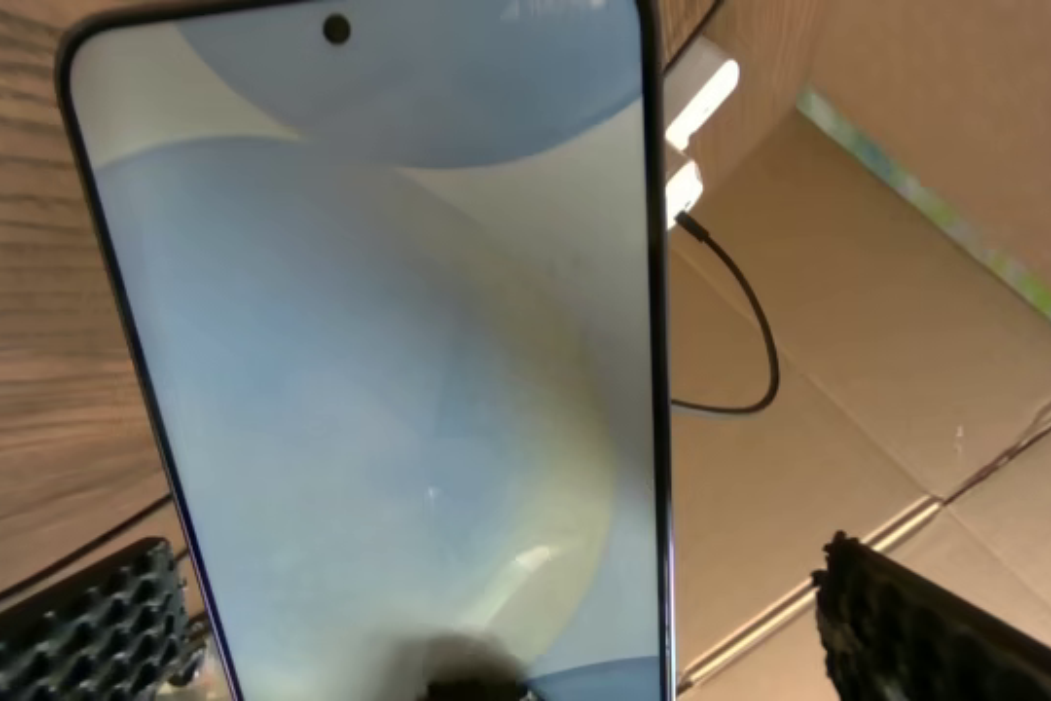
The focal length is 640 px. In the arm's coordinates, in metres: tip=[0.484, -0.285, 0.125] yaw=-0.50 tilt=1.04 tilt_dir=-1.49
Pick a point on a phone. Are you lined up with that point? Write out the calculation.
Phone: at (370, 164)
Spot straight below the gripper: (478, 573)
Gap right in the picture ≈ 0.021 m (measured parallel to the ground, though from here the point appears left of the landing spot)
Gap up in the picture ≈ 0.038 m
Picture right, in the arm's axes = (cos(yaw), sin(yaw)) = (cos(-0.50), sin(-0.50)) = (0.878, -0.479)
Picture up, in the arm's axes = (-sin(yaw), cos(yaw)) = (0.479, 0.878)
Move = gap right · picture right + gap up · picture up = 0.021 · (0.878, -0.479) + 0.038 · (0.479, 0.878) = (0.037, 0.023) m
Goal = tip + move = (0.484, -0.285) + (0.037, 0.023) = (0.521, -0.262) m
Distance to move = √(0.037² + 0.023²) = 0.044 m
Lined up (within 0.02 m)? 0.044 ≥ 0.02, so no
